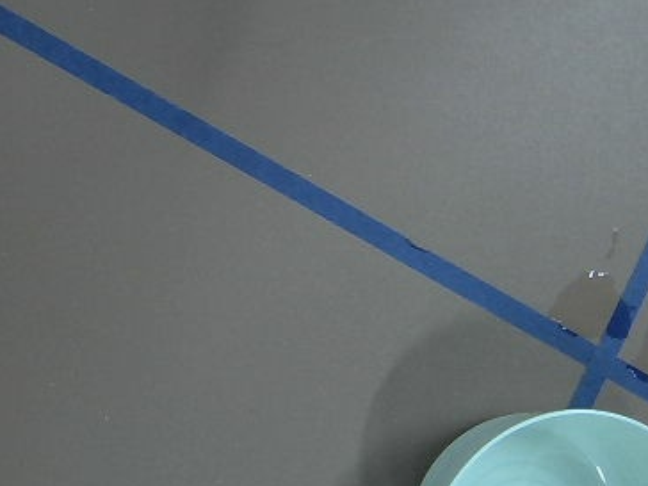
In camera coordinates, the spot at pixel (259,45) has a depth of 0.332 m.
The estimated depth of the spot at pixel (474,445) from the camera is 0.317 m.
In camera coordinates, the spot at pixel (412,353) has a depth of 0.348 m.
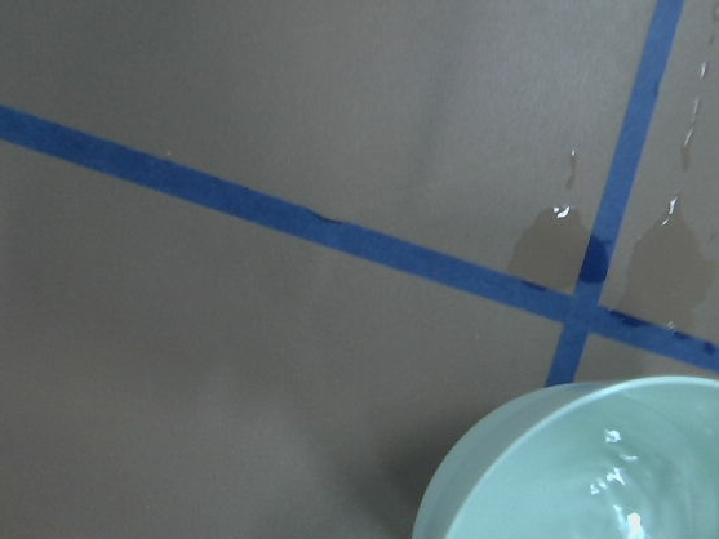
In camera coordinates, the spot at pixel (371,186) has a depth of 0.197 m.
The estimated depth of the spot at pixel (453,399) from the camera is 0.202 m.
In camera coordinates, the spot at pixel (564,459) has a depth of 0.195 m.
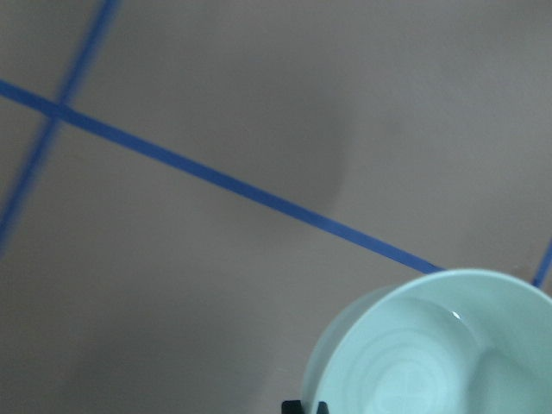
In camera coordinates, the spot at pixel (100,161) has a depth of 0.267 m.
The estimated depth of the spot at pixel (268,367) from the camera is 0.299 m.
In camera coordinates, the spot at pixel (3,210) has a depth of 0.262 m.
